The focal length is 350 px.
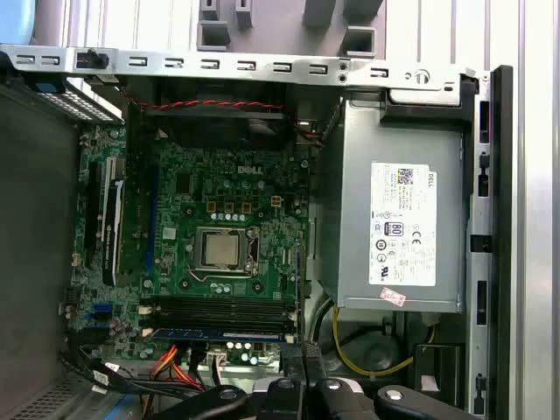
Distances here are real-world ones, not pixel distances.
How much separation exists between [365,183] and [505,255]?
0.304 feet

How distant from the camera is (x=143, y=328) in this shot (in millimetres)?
341

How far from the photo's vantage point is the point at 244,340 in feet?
1.108

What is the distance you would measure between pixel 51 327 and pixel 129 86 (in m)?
0.252

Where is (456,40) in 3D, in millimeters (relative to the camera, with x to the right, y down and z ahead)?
(205, -199, 395)

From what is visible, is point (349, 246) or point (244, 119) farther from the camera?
point (244, 119)

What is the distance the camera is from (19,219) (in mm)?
289

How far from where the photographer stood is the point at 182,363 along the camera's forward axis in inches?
13.05

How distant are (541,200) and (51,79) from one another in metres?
0.477

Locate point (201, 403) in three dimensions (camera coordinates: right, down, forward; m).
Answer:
(-0.021, 0.053, 0.097)

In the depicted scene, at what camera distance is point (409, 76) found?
21.3cm

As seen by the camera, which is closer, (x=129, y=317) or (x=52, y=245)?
(x=52, y=245)

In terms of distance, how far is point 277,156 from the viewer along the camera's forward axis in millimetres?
366

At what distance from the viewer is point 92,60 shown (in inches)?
8.22

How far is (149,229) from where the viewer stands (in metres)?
0.347

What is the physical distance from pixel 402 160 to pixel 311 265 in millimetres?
172

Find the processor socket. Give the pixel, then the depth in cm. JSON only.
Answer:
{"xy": [224, 249], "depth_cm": 35.4}

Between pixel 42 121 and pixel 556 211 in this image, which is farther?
pixel 556 211
